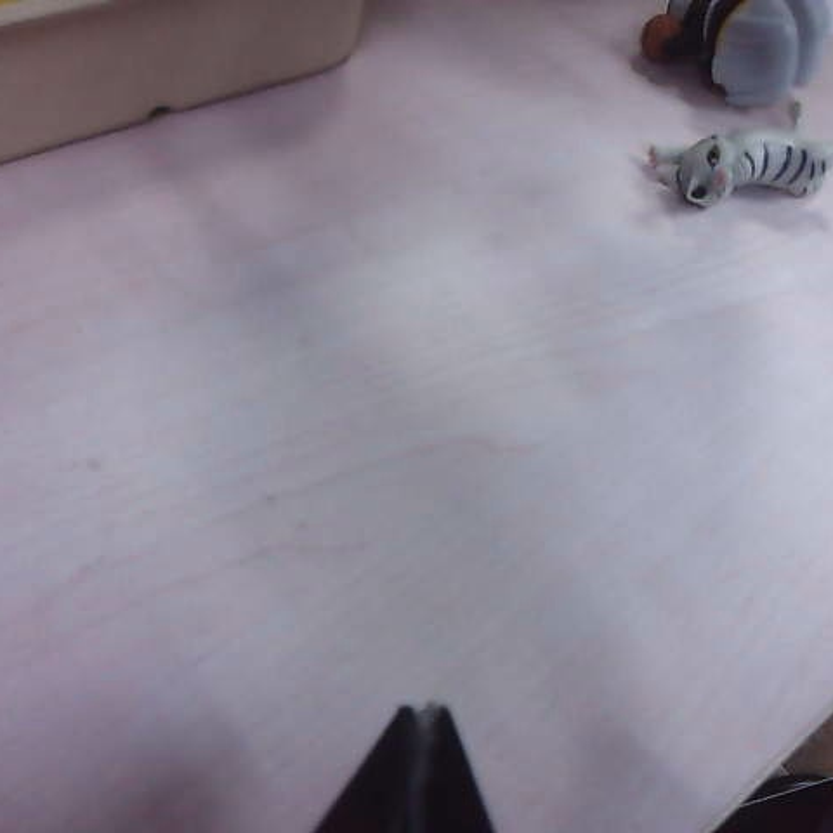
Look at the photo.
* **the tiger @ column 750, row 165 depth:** 23 centimeters
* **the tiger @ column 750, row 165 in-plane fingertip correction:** right: 8 centimeters, up: 3 centimeters
